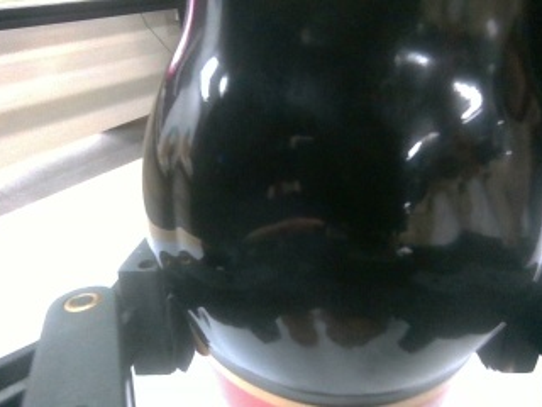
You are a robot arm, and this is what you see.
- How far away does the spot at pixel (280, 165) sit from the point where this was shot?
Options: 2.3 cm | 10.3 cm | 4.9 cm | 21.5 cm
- 4.9 cm
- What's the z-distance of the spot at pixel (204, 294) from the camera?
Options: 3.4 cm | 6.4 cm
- 6.4 cm
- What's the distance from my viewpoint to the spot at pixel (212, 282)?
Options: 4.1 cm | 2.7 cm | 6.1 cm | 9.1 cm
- 6.1 cm
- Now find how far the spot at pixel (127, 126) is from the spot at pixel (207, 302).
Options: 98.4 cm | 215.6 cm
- 215.6 cm
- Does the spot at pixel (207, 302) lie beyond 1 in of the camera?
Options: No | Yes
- Yes
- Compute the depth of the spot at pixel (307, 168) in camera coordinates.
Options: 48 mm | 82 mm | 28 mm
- 48 mm
